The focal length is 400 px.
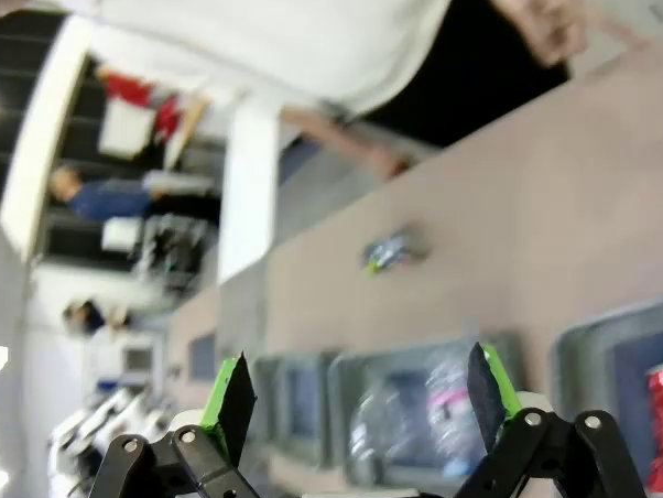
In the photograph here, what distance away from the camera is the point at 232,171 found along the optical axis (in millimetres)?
1960

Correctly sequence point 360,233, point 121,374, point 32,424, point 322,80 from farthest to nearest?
1. point 121,374
2. point 32,424
3. point 360,233
4. point 322,80

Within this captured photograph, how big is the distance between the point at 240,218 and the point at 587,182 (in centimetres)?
152.7

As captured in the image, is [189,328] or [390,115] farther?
[189,328]

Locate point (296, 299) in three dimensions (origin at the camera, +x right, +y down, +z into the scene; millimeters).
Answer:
(-80, 115, 925)

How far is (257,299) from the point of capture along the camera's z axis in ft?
4.91

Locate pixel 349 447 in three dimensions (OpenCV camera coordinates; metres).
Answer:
(0.028, 0.313, 0.584)

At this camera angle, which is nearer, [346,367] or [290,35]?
[290,35]

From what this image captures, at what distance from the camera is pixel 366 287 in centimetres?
71.4

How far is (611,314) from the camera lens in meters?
0.28

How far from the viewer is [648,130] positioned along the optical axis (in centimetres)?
32.3

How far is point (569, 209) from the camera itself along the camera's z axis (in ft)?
1.34

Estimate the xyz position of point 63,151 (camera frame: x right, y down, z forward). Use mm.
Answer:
(-3883, -1425, 4824)

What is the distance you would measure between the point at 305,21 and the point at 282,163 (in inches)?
112.43

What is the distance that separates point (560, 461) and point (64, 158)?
20.786ft

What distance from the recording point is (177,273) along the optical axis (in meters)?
5.13

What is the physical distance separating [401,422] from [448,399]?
0.500ft

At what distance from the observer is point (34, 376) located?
443.7 centimetres

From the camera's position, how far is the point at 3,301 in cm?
370.5

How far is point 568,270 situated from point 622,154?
147mm

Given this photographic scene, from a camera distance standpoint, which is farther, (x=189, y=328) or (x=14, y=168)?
(x=14, y=168)

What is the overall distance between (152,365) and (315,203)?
439.5 cm

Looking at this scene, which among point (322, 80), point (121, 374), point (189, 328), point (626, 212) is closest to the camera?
point (626, 212)
